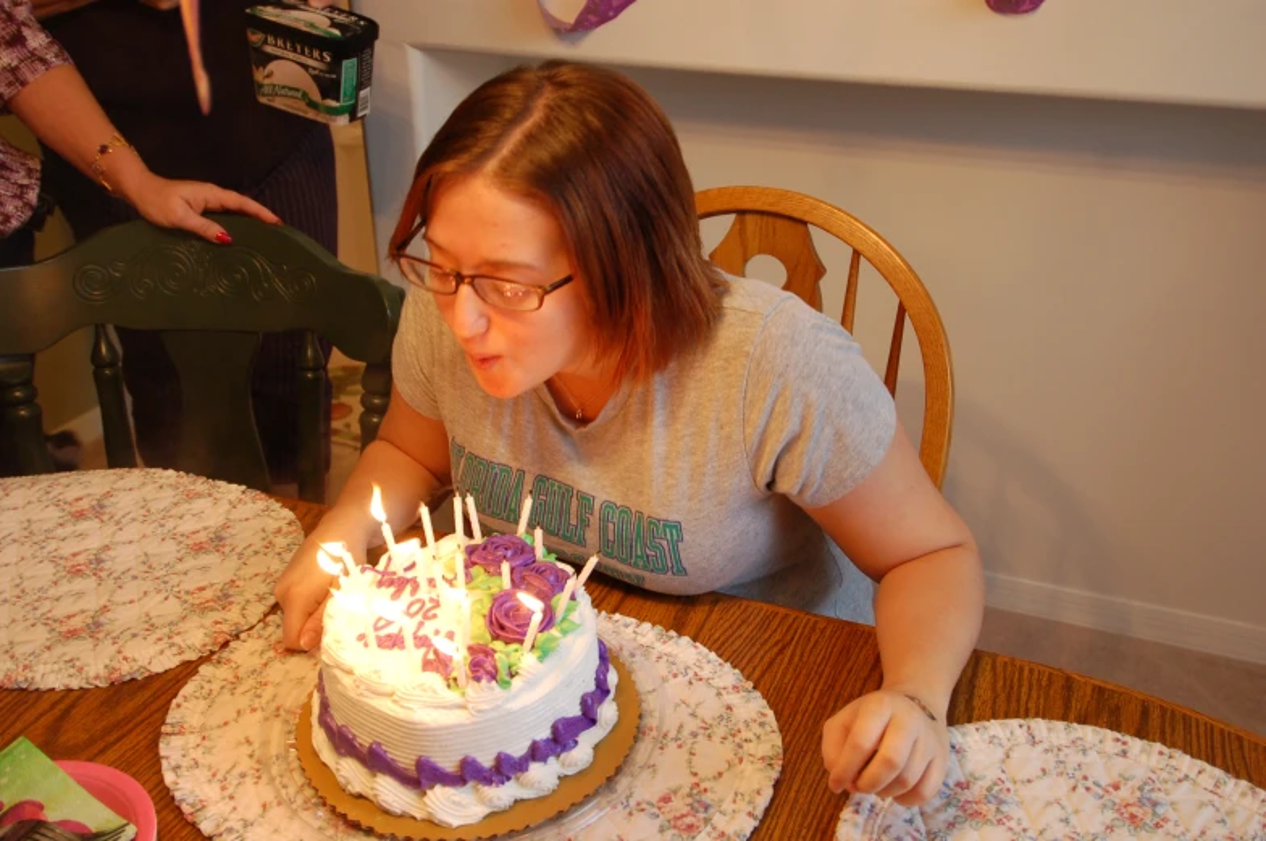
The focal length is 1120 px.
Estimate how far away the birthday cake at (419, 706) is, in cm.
84.8
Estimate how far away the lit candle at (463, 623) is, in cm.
84.9
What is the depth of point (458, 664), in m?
0.837
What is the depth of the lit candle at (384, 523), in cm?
89.3
